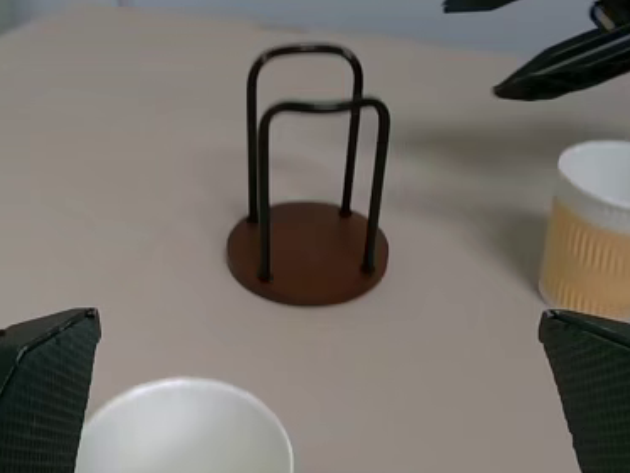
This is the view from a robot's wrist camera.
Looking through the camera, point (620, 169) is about 38.7 centimeters away.
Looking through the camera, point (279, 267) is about 40.4 centimeters away.
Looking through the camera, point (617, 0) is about 36.0 centimeters away.
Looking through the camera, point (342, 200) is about 45.7 centimeters away.
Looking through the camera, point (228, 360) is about 34.3 centimeters away.
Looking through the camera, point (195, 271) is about 40.3 centimeters away.
